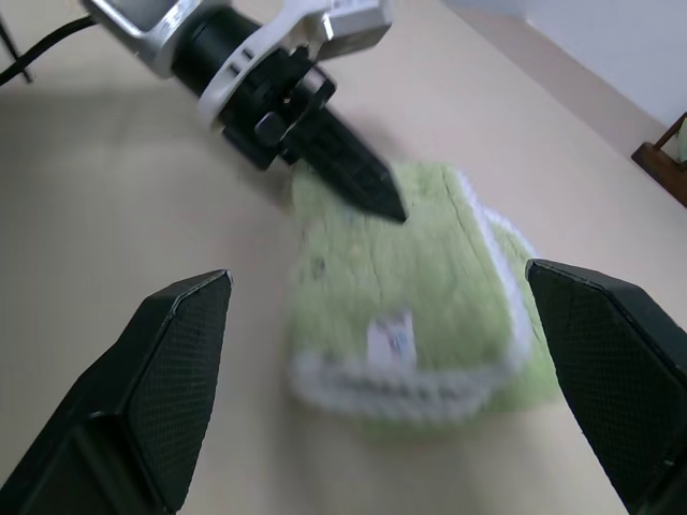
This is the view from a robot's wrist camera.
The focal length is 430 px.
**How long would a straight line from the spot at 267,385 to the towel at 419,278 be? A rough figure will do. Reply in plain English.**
As the crow flies, the spot at 267,385 to the towel at 419,278 is 8 cm.

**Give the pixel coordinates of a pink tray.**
There isn't a pink tray in this view.

